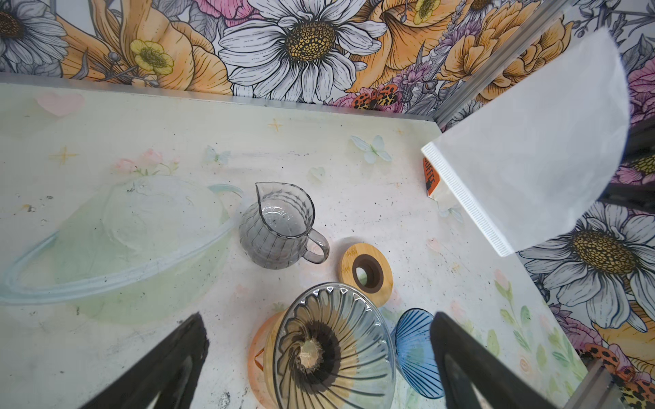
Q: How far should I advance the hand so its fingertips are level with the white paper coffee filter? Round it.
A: About 10 centimeters.
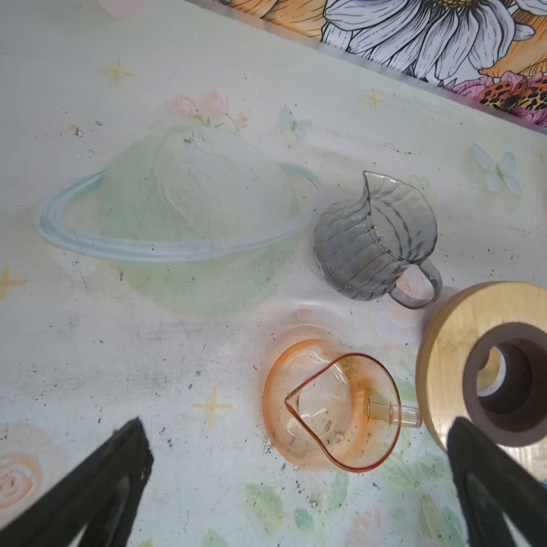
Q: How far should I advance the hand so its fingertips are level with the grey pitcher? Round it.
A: About 20 centimeters.
